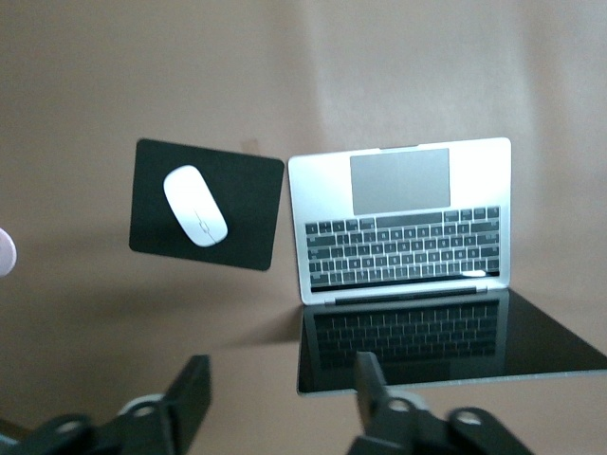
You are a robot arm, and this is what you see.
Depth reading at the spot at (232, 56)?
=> 48.3 cm.
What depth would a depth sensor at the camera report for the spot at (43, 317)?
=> 54.9 cm.
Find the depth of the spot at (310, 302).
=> 53.6 cm.
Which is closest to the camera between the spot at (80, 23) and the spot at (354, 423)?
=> The spot at (80, 23).
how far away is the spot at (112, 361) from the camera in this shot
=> 56.1 cm.
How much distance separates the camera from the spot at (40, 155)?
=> 50.8 cm.
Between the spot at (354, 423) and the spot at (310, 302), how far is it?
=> 21.3 cm.
